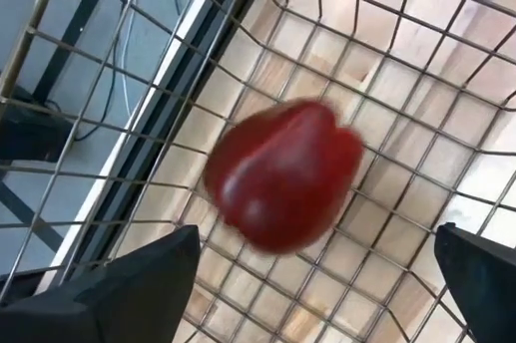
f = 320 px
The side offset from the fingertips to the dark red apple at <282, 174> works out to 1.4 cm to the left.
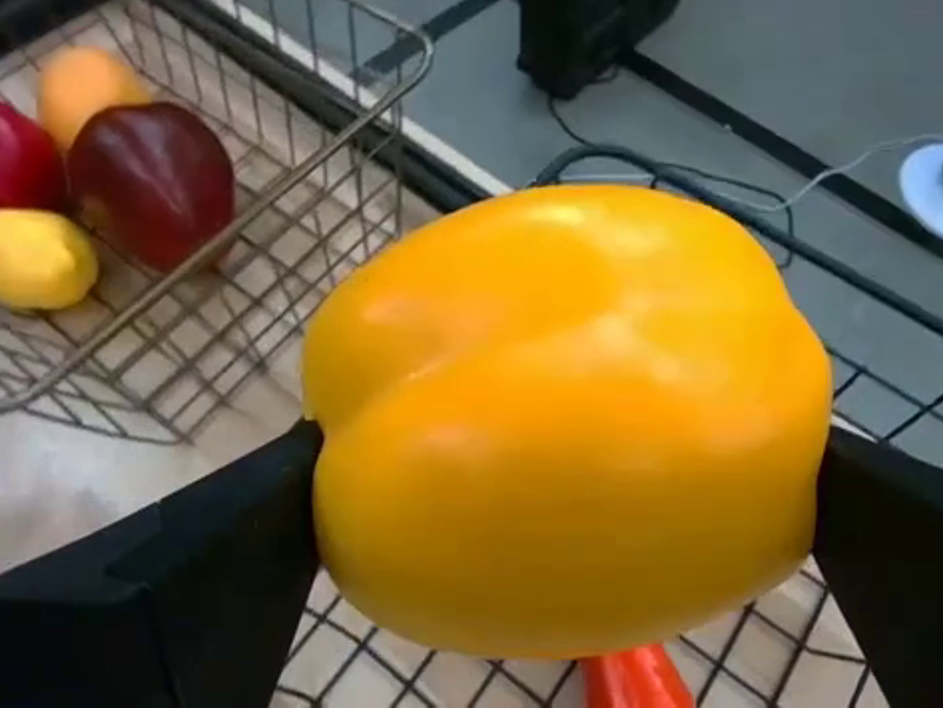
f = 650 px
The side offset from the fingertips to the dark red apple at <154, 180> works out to 18.8 cm to the left.
